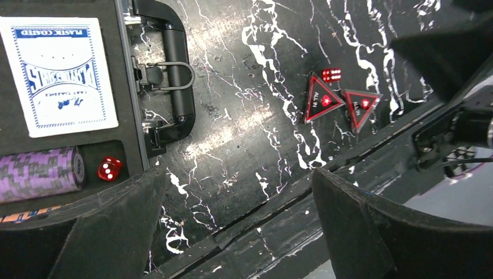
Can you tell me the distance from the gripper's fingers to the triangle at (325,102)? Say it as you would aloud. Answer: Twenty-four centimetres.
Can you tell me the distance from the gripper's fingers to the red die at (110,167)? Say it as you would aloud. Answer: Fifteen centimetres.
